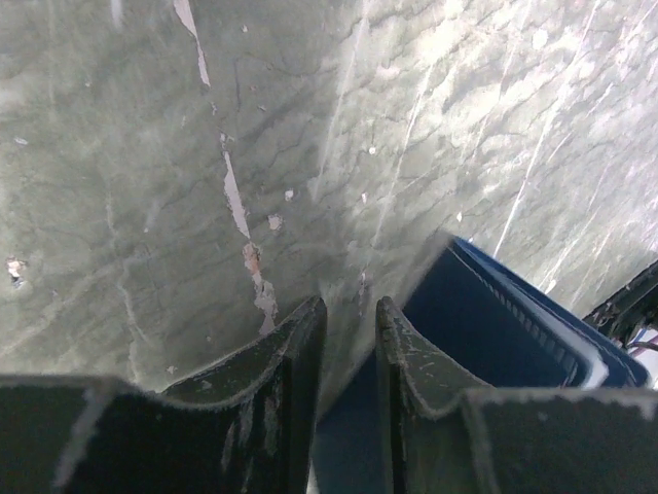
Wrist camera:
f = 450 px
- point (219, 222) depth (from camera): 11.7 cm.
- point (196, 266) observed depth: 11.9 cm.
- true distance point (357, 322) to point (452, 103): 8.6 cm.
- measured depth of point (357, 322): 16.9 cm.
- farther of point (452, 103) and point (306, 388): Point (452, 103).
